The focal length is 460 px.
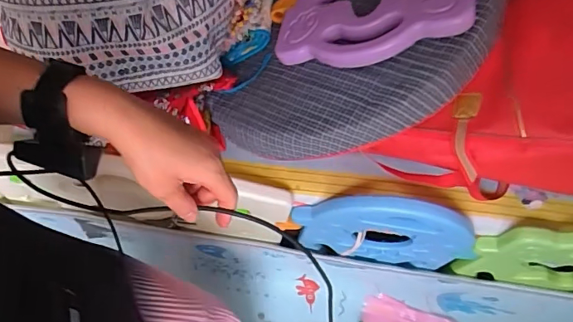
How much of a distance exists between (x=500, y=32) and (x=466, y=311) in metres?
0.869

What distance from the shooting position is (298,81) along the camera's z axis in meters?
0.889

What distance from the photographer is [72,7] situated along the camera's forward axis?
0.684m

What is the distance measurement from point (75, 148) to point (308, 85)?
0.551 m

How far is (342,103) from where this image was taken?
82.3 centimetres

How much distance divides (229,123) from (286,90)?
13.2cm

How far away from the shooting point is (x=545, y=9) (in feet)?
2.622

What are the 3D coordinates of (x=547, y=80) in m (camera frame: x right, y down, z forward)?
(0.395, -0.123, 0.772)

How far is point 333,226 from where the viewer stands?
1.024 m

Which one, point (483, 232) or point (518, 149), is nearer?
point (518, 149)

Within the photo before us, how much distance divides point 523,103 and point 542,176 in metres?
0.151

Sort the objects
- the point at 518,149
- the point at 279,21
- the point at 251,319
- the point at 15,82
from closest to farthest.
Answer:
the point at 15,82
the point at 518,149
the point at 279,21
the point at 251,319

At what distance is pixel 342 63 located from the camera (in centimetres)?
84.6

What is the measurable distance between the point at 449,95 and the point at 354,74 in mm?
160

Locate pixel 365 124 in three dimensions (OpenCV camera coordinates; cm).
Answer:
(12.8, -6.0, 80.1)

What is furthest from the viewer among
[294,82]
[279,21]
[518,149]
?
[279,21]

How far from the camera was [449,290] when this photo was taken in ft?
4.143

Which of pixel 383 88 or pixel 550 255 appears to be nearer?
pixel 383 88

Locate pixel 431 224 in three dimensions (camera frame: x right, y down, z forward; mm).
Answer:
(271, 121, 921)

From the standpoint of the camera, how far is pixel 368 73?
829 millimetres

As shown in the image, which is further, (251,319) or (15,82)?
(251,319)

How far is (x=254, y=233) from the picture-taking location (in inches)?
45.51

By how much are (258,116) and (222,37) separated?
168 millimetres
